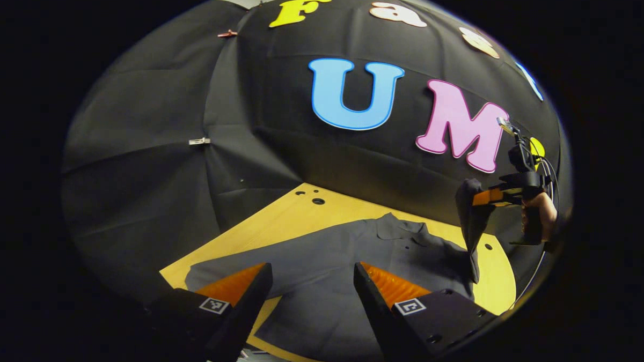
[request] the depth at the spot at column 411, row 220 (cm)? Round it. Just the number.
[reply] 64
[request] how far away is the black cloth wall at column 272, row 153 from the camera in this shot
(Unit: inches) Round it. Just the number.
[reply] 31
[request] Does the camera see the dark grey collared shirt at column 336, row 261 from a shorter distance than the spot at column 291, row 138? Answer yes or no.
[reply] yes
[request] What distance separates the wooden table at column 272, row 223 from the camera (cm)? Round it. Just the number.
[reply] 54
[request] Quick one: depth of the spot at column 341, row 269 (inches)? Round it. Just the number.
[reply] 14
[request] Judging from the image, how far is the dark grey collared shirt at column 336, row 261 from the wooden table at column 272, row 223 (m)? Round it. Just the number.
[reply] 0.26
